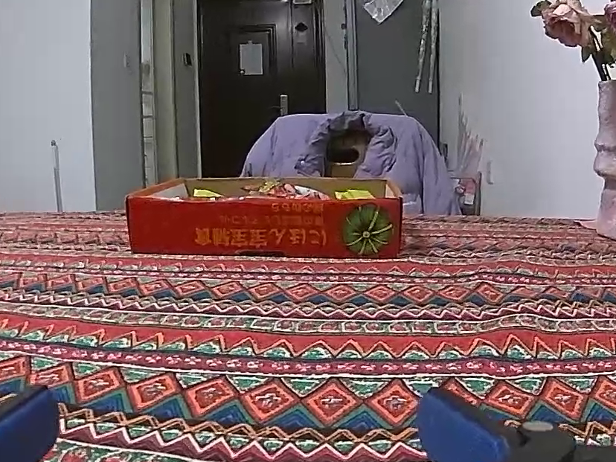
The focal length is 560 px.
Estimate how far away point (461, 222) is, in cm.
84.2
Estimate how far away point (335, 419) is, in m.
0.288
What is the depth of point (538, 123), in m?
1.434
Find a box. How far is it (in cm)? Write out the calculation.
Position in the image: (265, 226)
Edge pixels: (125, 215), (403, 219)
Size in pixels = √((403 - 125)² + (219 - 215)²) = 278 px
Real size ≈ 32.8 cm
Distance from the camera = focal length × real size / size in pixels = 560 × 32.8 / 278 = 66.1 cm
